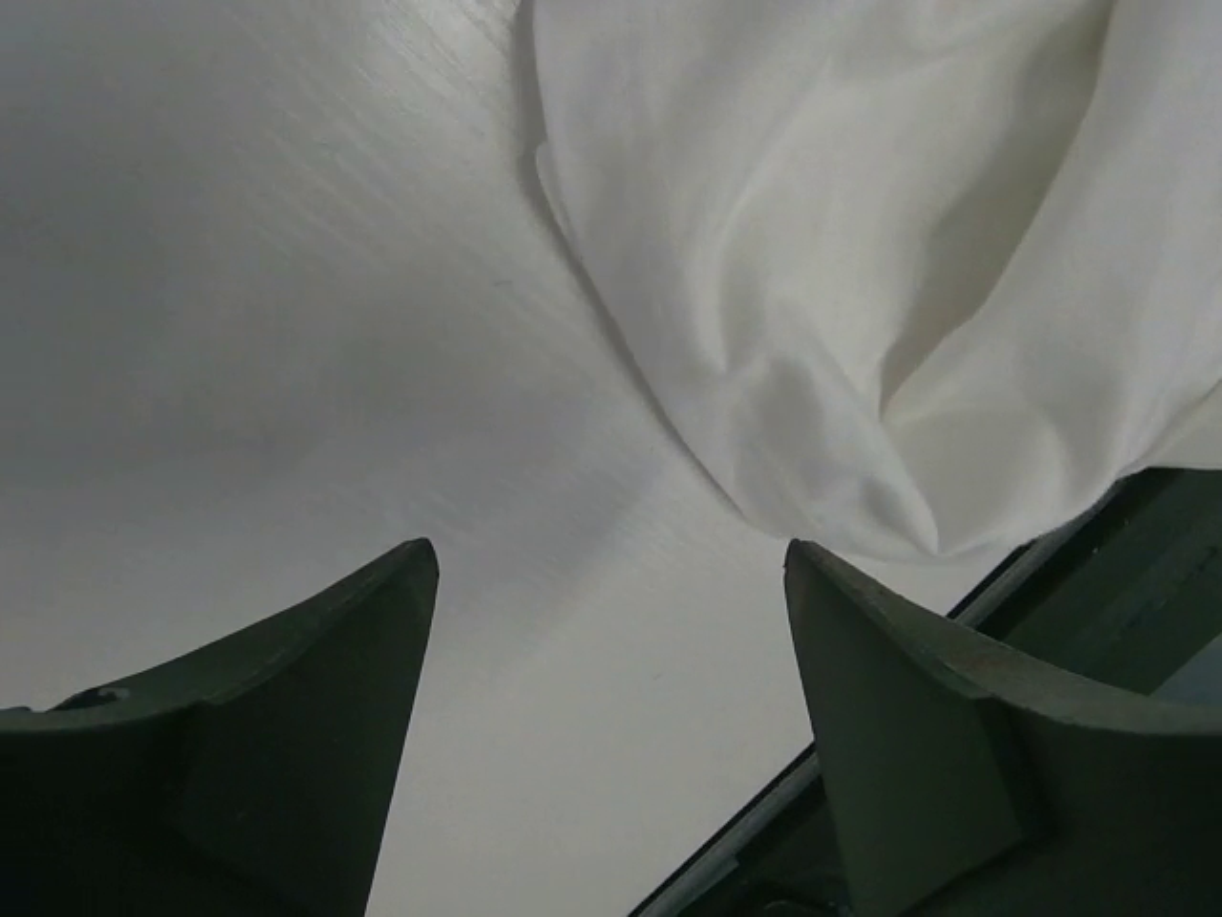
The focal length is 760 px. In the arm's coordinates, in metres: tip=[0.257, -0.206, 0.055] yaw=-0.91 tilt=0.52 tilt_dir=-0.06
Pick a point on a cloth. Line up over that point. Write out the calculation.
Cloth: pixel (898, 247)
Where the gripper would land: (537, 467)
Offset right in the picture: about 0.093 m
Offset up in the picture: about 0.047 m
Picture right, in the arm's axes = (cos(yaw), sin(yaw)) = (cos(-0.91), sin(-0.91)) = (0.614, -0.790)
Picture up, in the arm's axes = (-sin(yaw), cos(yaw)) = (0.790, 0.614)
Move = offset right * picture right + offset up * picture up = 0.093 * (0.614, -0.790) + 0.047 * (0.790, 0.614) = (0.094, -0.045) m
Goal = tip + move = (0.257, -0.206) + (0.094, -0.045) = (0.351, -0.251) m
Distance to move = sqrt(0.094^2 + (-0.045)^2) = 0.104 m
Lined up to begin with (within 0.02 m)? 0.104 >= 0.02, so no
